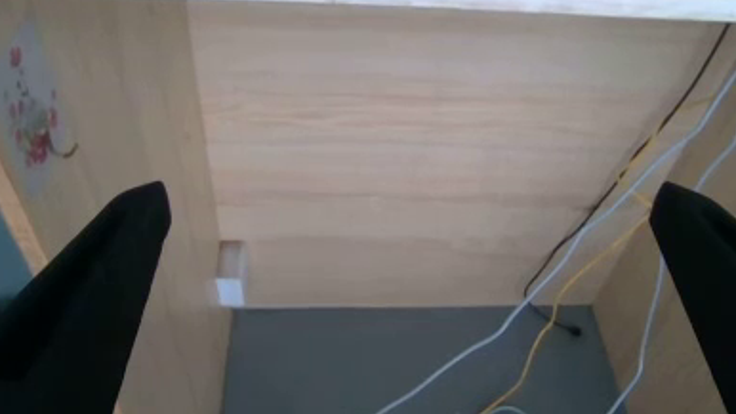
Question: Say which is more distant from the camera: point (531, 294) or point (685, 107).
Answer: point (531, 294)

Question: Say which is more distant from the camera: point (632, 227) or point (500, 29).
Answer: point (632, 227)

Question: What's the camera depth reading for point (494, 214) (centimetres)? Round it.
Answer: 113 cm

